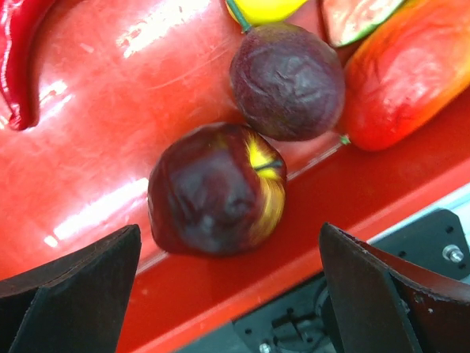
Which side should the gripper move toward to decrease its distance from the red chili at (16,55)?
Left.
Which way across the photo must the red chili at (16,55) be dragged so that it reaches the dark purple fruit at (216,189)? Answer right or left.
Right.
On screen, must the dark purple fruit at (216,189) move down or up to reach the red chili at (16,55)?
Up.
Will the fingertips stop short of the red chili at (16,55) if the gripper is pushed forward 14 centimetres?
No.
